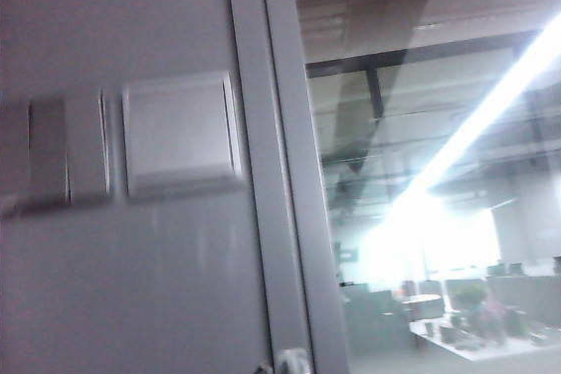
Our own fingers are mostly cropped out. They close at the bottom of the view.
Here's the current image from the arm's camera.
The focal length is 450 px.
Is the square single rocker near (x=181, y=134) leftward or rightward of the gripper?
left
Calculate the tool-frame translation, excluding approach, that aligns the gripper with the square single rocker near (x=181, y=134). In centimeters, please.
left 10.9cm, down 6.9cm
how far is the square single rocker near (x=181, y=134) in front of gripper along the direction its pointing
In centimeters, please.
about 27.7cm
